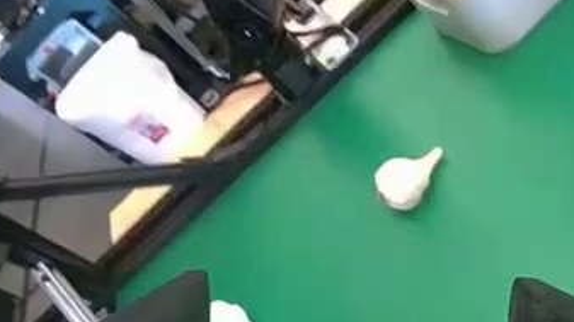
How far is the white garlic bulb at (404, 174) from where the fingertips are? Give it in centimetres. A rough figure will do.

36cm

